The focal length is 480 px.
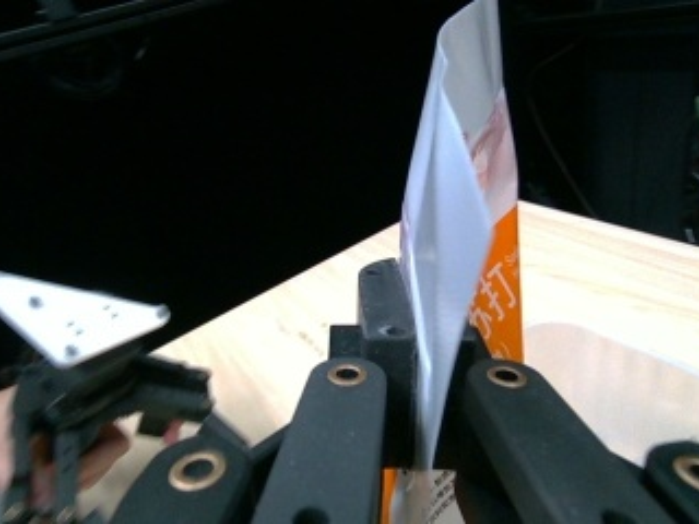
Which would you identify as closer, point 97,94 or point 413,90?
point 97,94

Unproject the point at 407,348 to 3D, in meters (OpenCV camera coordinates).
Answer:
(0.010, 0.014, 0.078)

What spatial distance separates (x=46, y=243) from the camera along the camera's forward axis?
92.0 cm

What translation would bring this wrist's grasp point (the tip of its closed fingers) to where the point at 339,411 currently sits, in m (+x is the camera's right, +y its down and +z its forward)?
(-0.011, 0.013, -0.050)

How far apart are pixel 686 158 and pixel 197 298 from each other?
50.25 inches

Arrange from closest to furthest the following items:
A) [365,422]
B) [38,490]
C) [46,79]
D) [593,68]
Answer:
[365,422]
[38,490]
[46,79]
[593,68]

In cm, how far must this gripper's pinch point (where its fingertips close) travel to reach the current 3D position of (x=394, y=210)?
121.7

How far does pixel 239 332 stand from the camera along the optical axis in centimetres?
50.9

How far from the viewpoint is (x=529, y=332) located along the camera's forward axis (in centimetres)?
27.6

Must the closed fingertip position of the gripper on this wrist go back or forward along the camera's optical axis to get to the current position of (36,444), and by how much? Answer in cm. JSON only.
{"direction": "forward", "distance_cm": 14.2}

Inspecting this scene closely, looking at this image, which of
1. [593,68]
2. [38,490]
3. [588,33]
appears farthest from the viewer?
[593,68]

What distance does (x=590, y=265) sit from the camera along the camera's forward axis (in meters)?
0.46

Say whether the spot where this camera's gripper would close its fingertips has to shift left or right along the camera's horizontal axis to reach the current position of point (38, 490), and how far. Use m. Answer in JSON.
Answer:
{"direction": "left", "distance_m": 0.168}

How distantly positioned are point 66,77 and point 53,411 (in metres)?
0.82

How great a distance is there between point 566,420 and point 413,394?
0.03 metres

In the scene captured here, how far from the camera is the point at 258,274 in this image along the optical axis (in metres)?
1.16

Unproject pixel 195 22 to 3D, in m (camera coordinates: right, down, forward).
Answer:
(-0.304, -0.473, 0.936)

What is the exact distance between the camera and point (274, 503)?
0.05 metres

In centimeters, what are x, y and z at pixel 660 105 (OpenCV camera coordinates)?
(78.2, -39.2, 118.0)

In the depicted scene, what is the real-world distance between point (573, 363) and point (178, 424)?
0.815 ft

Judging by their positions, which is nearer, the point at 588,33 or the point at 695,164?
the point at 588,33

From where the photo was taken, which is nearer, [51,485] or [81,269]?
[51,485]

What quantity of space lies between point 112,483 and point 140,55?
80.6 centimetres

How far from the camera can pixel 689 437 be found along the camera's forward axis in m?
0.24

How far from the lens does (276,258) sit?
1.18 meters

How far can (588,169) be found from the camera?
1417mm

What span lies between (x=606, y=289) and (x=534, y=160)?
1135 millimetres
